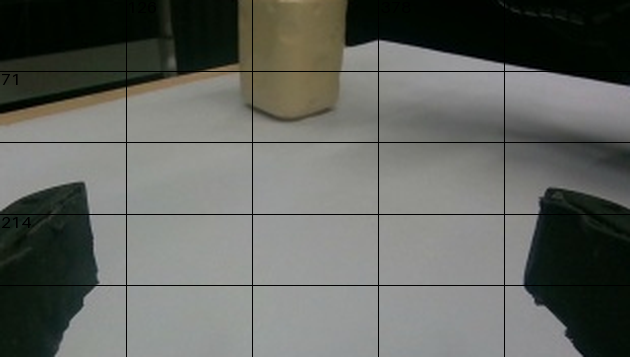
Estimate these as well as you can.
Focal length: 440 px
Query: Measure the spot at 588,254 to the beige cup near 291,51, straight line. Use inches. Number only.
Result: 13.6
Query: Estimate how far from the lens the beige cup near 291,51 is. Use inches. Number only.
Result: 15.7
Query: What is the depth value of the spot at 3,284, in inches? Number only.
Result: 2.3
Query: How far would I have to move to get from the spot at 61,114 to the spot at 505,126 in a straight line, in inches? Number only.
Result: 17.2
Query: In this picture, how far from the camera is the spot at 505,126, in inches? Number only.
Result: 17.6
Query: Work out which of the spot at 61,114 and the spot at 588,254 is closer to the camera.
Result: spot at 588,254
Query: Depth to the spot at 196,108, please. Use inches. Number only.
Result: 17.8
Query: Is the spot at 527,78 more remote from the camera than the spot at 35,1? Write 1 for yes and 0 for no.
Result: 0
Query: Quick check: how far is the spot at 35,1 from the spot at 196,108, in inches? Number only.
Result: 65.3
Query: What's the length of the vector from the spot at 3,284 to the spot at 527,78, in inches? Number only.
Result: 25.6
